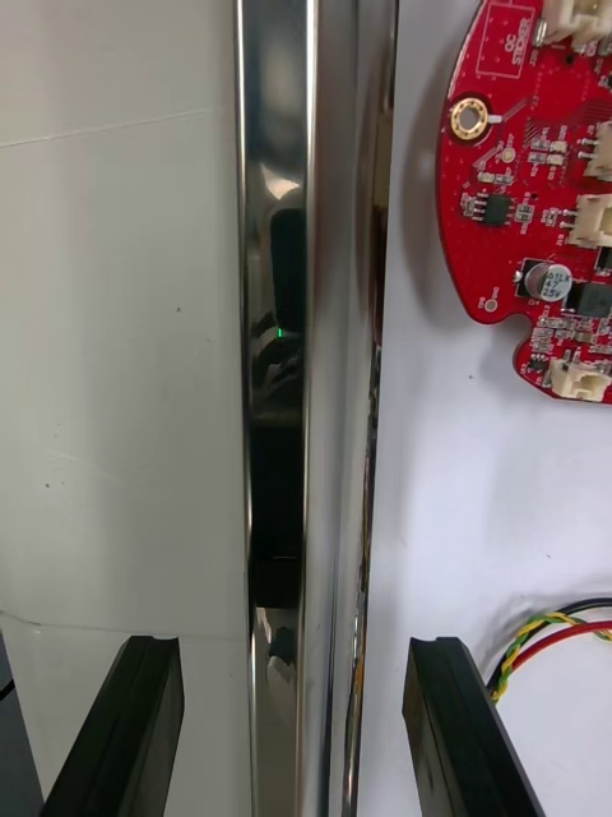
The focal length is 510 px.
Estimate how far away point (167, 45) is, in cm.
9.3
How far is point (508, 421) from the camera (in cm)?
10.9
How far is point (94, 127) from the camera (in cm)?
10.0
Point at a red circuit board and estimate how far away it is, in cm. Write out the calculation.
Pixel: (528, 100)
Opposite edges: (437, 201), (576, 201)
Span in the image = 576 − 437 = 139 px
True span ≈ 2.3 cm
Distance = focal length × true span / span in the image = 510 × 2.3 / 139 = 8.4 cm
